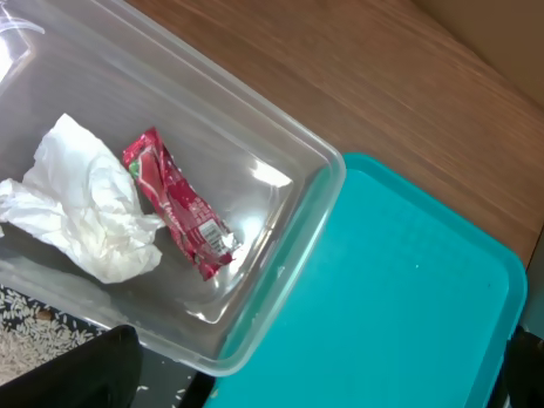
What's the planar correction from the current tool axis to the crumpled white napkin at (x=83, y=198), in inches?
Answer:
7.3 inches to the left, then 1.8 inches down
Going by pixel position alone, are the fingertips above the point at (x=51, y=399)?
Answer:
yes
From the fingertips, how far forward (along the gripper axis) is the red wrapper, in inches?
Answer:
8.6 inches
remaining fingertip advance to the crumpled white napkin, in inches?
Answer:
7.7 inches
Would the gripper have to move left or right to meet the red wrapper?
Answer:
left
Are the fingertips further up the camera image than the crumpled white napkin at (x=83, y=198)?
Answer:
no
